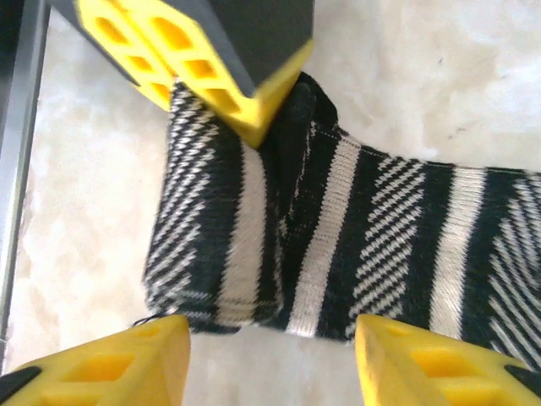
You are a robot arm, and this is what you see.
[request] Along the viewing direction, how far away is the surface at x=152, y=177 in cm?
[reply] roughly 14.5 cm
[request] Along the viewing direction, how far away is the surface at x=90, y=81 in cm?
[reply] roughly 15.6 cm
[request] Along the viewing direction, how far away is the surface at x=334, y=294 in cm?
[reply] roughly 12.9 cm
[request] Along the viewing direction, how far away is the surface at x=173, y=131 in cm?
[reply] roughly 9.9 cm
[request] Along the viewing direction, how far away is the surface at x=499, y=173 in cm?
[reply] roughly 13.9 cm
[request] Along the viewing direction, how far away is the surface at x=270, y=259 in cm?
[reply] roughly 10.5 cm
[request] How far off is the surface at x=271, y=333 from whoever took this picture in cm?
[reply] roughly 13.1 cm
